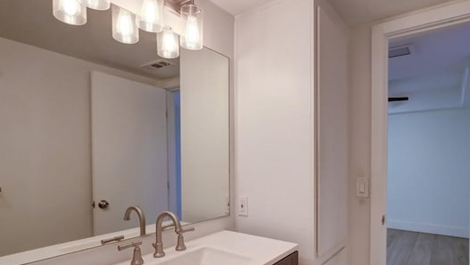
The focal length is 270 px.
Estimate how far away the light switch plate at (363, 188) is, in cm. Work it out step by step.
Endpoints: (362, 176), (362, 197)
True size ≈ 14.4 cm
Size in the image = 197 − 176 = 21 px
Distance = focal length × true size ÷ size in the image = 270 × 14.4 ÷ 21 = 185.1 cm
